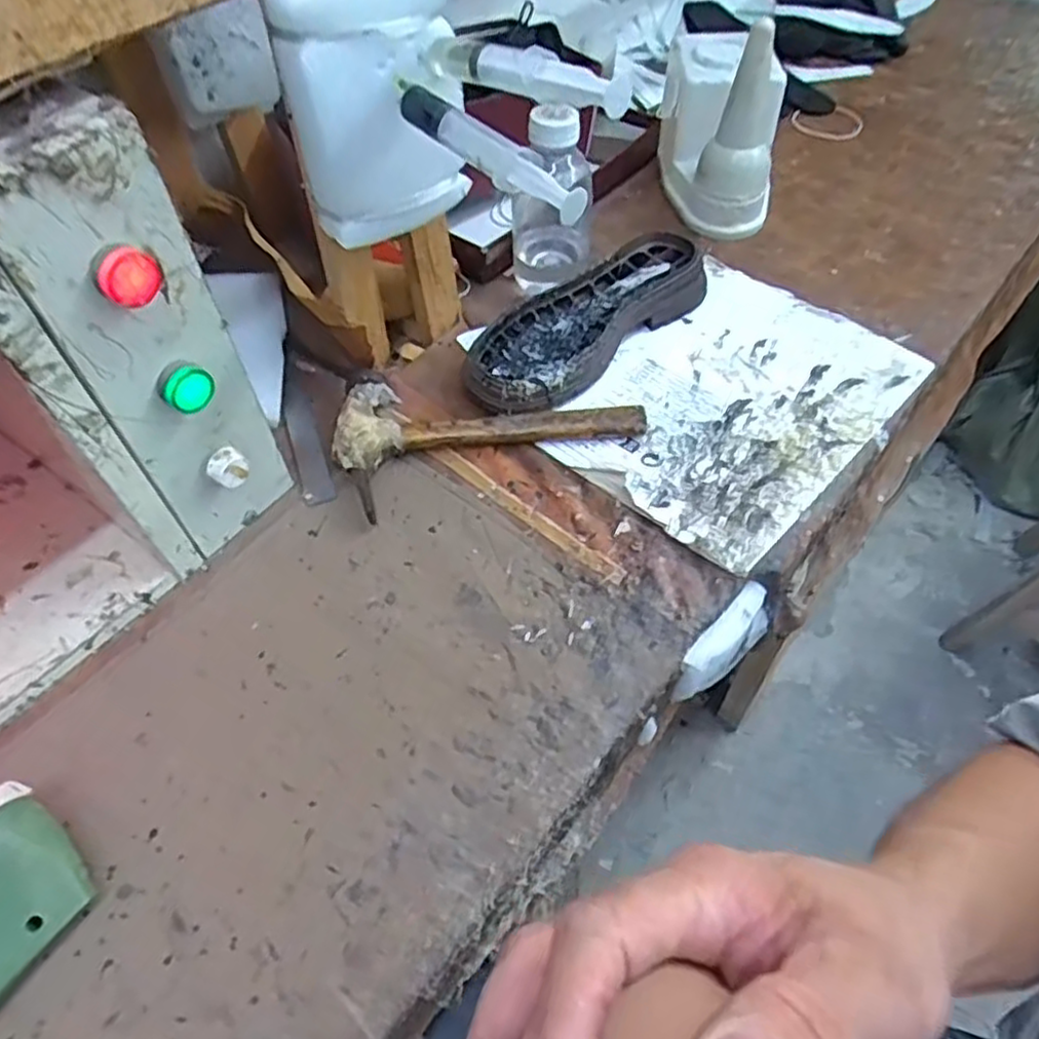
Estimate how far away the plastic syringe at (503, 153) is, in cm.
40.2
